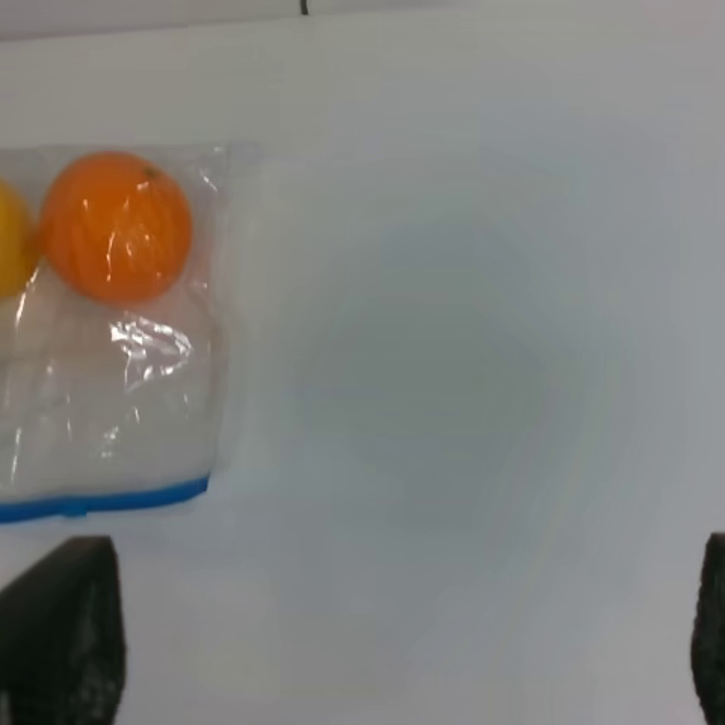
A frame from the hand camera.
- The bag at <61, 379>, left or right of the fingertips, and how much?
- Left: 6.0 in.
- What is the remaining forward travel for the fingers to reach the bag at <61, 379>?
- 13.1 in.
